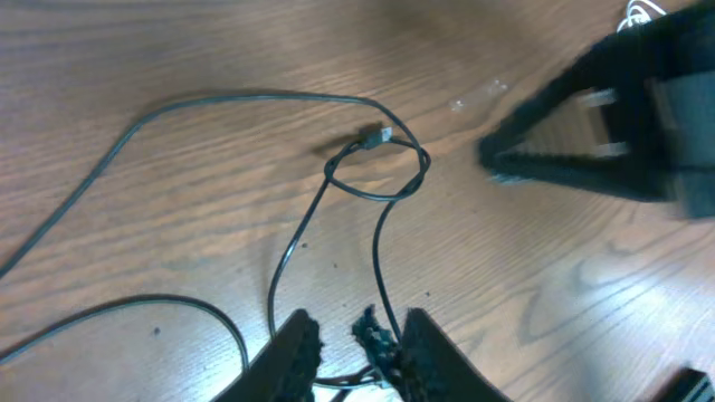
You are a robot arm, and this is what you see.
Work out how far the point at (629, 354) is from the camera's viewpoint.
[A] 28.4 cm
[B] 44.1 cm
[B] 44.1 cm
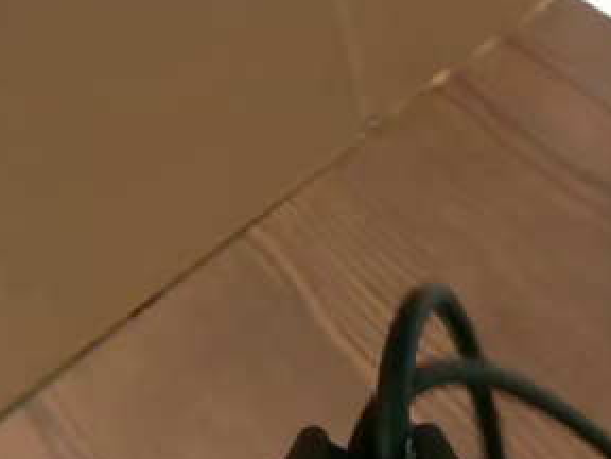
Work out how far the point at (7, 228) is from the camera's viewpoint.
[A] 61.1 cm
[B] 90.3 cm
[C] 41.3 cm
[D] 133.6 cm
[C] 41.3 cm
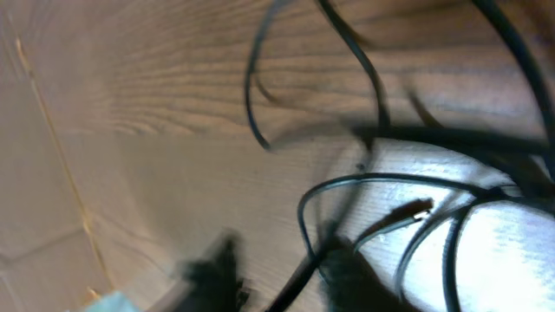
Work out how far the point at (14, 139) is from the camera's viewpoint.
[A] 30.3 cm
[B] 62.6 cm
[B] 62.6 cm
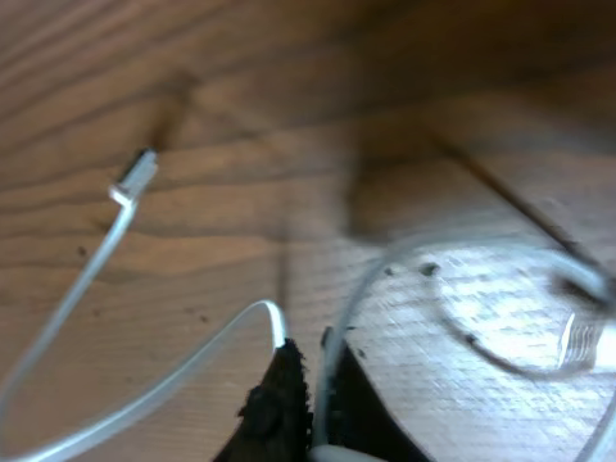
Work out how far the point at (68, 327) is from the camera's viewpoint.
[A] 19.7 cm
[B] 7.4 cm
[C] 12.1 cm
[A] 19.7 cm
